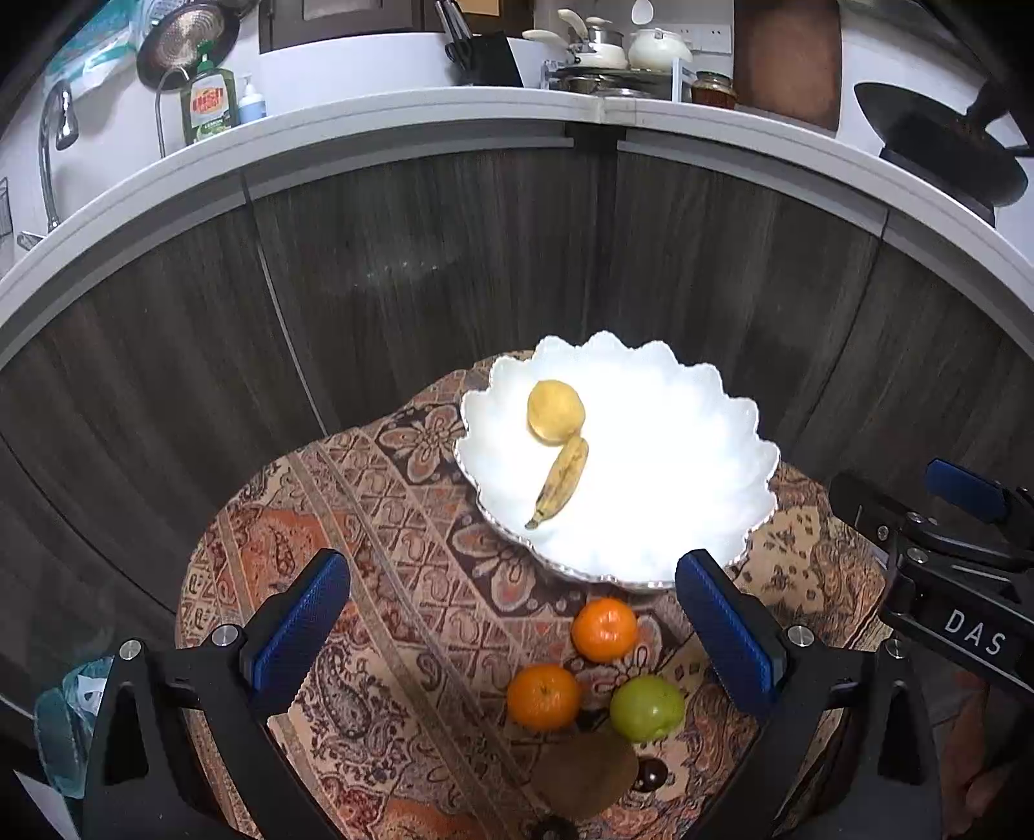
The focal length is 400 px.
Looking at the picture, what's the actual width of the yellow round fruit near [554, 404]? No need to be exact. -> 5 cm
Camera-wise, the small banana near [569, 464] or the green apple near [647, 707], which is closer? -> The green apple
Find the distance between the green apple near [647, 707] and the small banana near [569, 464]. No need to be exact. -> 21 cm
